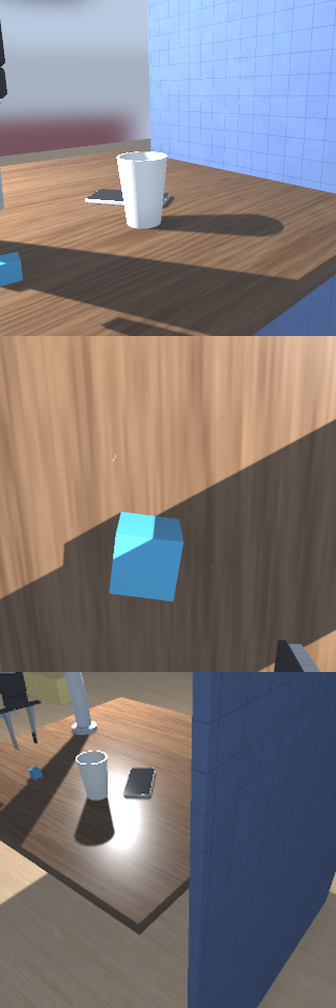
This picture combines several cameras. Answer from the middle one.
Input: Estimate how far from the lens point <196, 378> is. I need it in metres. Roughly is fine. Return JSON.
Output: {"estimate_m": 0.16}
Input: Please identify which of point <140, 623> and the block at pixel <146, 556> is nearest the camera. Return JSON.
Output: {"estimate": "block at pixel <146, 556>"}
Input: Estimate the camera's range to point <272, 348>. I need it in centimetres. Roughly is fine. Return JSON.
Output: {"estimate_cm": 15}
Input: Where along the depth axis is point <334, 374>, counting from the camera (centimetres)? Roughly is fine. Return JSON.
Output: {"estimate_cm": 16}
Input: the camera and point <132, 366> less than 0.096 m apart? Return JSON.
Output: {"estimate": false}
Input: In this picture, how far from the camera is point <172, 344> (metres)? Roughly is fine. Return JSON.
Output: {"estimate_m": 0.15}
